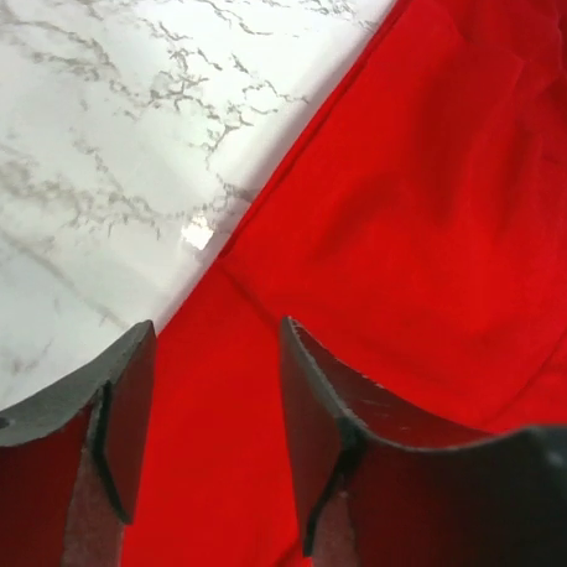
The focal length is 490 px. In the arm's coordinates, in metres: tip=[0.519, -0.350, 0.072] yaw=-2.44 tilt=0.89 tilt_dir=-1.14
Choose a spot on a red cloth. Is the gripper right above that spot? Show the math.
Red cloth: at (428, 229)
Where the gripper would land: (172, 311)
Gap right in the image ≈ 0.123 m
Gap up in the image ≈ 0.036 m
Image right, in the arm's axes = (cos(yaw), sin(yaw)) = (cos(-2.44), sin(-2.44)) = (-0.764, -0.645)
Image up, in the arm's axes = (-sin(yaw), cos(yaw)) = (0.645, -0.764)
Move = gap right × image right + gap up × image up = 0.123 × (-0.764, -0.645) + 0.036 × (0.645, -0.764) = (-0.071, -0.107) m
New position = tip + move = (0.519, -0.350) + (-0.071, -0.107) = (0.448, -0.457) m
Distance to move = √((-0.071)² + (-0.107)²) = 0.128 m
Lined up (within 0.02 m)? 0.128 ≥ 0.02, so no
